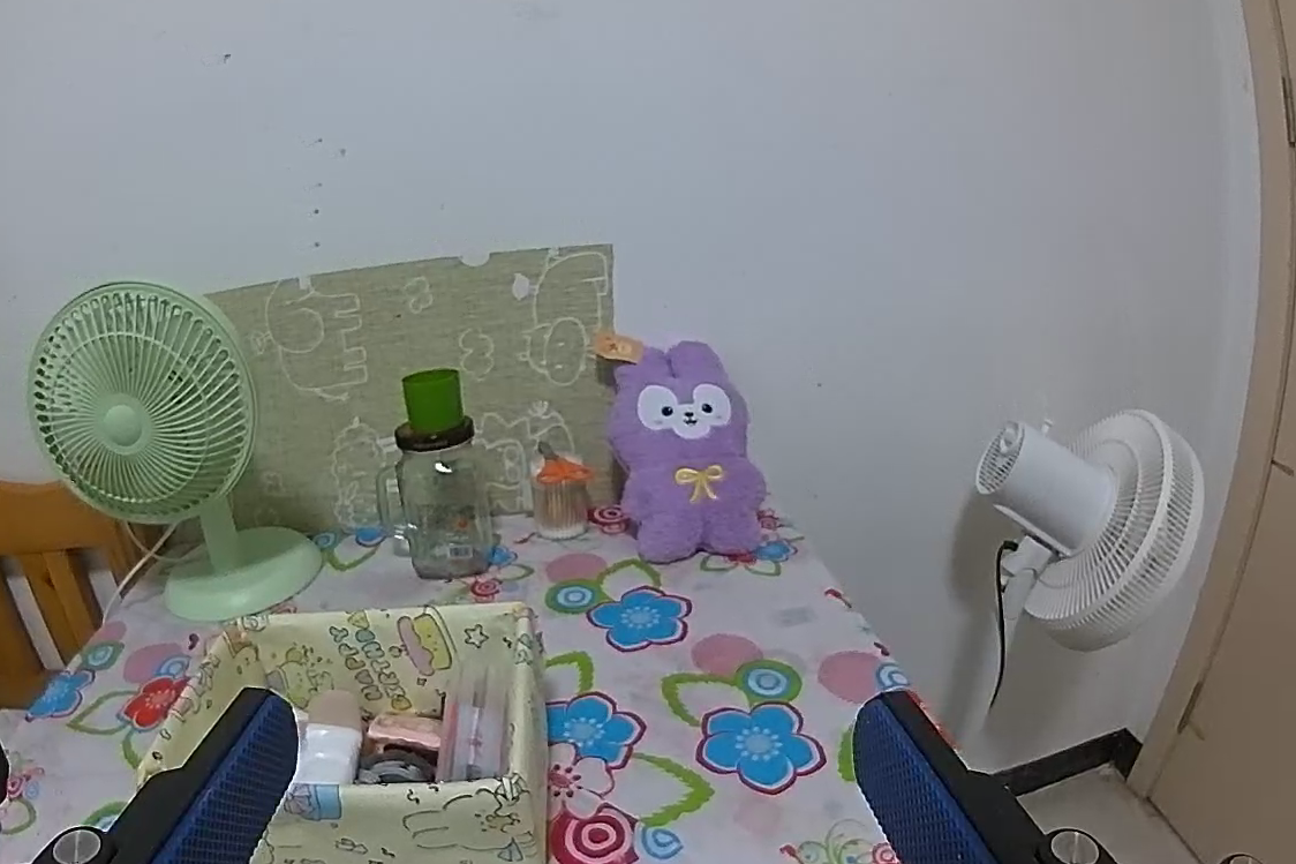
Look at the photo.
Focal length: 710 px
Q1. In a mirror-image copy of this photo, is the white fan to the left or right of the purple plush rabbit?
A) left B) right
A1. A) left

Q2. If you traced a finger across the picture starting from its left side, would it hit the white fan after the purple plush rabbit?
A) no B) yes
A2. B) yes

